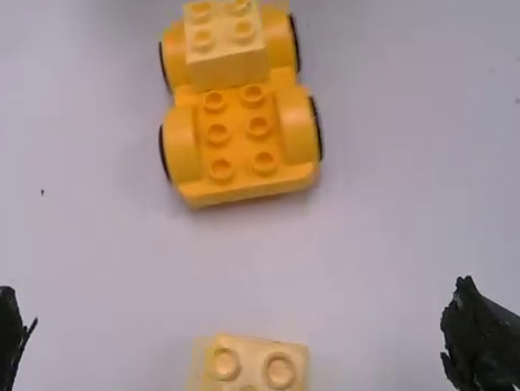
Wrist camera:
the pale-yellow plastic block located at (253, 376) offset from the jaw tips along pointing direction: 12 mm
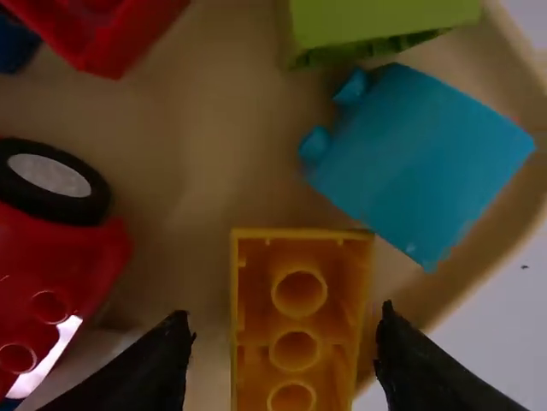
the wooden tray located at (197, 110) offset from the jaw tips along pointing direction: 19 mm
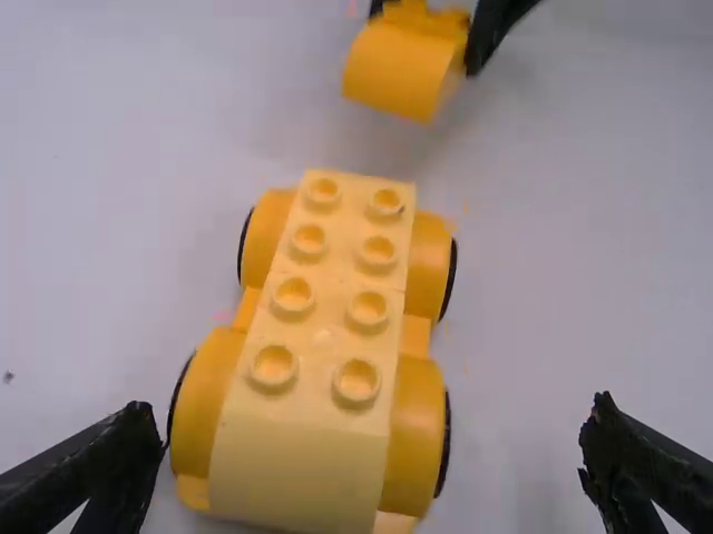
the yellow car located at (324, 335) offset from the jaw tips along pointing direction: 9 mm
